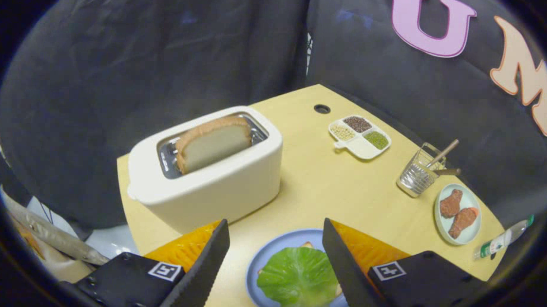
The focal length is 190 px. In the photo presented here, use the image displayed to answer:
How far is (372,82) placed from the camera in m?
0.60

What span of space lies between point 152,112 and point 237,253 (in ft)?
2.16

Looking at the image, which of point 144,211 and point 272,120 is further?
point 272,120

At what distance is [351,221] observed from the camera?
34.3 cm

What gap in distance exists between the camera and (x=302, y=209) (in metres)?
0.36

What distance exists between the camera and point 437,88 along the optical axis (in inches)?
15.96

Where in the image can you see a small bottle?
(500, 237)

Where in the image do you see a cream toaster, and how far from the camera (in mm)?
(206, 181), 210 mm

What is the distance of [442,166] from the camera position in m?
0.33

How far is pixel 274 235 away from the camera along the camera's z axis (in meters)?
0.32

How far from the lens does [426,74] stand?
414 millimetres

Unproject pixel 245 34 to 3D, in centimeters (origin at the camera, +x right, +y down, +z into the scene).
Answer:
(-11.1, -51.1, 59.3)

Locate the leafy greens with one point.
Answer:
(300, 281)

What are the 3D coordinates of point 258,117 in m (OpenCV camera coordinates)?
(-0.023, -0.061, 0.285)

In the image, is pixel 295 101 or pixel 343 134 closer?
pixel 343 134

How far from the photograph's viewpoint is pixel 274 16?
57.0 cm

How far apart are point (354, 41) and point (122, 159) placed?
874 mm

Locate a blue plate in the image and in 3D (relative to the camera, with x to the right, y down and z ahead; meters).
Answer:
(261, 260), at (-0.021, 0.195, 0.265)

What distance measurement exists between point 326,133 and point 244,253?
1.332 ft

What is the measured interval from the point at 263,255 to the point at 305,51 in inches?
33.39

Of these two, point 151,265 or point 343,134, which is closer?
point 151,265

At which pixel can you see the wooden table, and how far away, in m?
[325, 188], 0.399 m
